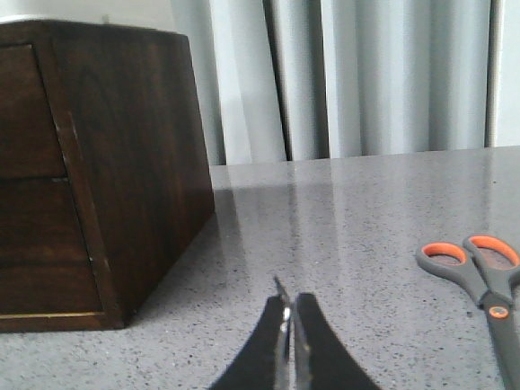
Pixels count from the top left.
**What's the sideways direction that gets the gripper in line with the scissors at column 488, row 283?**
right

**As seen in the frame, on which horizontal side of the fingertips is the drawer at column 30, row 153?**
left

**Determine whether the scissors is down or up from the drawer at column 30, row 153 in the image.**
down

